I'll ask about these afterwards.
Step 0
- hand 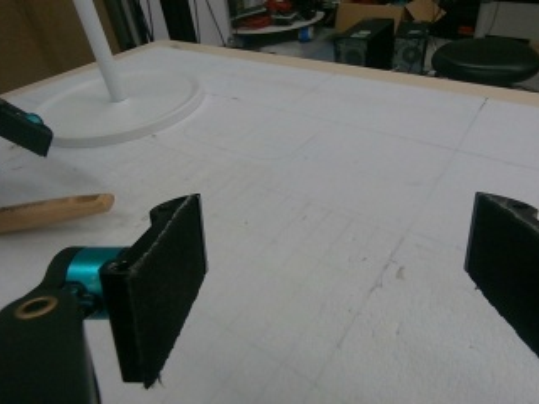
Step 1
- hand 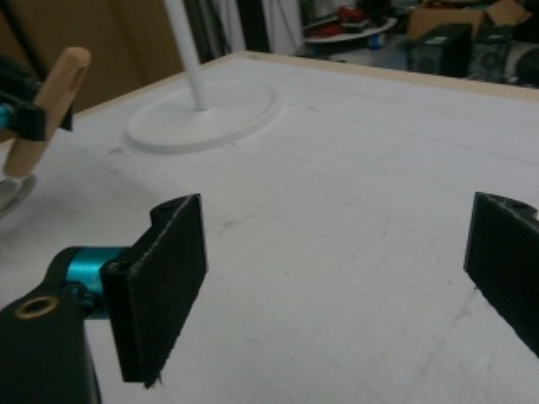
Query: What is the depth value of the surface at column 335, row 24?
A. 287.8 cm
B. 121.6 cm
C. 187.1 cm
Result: A
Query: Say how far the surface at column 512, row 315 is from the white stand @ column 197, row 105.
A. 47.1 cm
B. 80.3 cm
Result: A
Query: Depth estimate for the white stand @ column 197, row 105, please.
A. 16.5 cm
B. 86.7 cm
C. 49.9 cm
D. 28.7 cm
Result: C
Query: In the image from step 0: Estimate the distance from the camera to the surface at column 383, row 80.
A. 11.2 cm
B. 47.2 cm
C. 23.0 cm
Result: B
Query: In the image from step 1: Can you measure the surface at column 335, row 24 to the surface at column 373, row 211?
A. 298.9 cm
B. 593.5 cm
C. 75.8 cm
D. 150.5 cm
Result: A
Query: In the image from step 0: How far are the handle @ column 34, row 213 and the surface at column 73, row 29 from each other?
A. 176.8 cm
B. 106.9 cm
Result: A
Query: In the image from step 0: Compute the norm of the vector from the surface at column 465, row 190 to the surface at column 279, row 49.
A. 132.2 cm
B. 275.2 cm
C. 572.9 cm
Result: B
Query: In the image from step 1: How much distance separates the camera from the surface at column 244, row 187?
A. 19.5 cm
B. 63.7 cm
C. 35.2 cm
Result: C
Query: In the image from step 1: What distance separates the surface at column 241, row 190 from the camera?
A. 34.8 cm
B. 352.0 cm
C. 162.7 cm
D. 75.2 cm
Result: A
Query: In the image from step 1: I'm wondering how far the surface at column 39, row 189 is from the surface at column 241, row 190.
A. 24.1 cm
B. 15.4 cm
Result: A
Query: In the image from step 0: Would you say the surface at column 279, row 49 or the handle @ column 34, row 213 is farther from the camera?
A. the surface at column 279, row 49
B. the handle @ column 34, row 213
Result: A
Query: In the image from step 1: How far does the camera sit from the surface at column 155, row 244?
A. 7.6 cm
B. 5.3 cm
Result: A
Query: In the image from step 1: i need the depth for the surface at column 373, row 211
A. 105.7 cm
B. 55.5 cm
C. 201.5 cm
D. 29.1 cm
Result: D
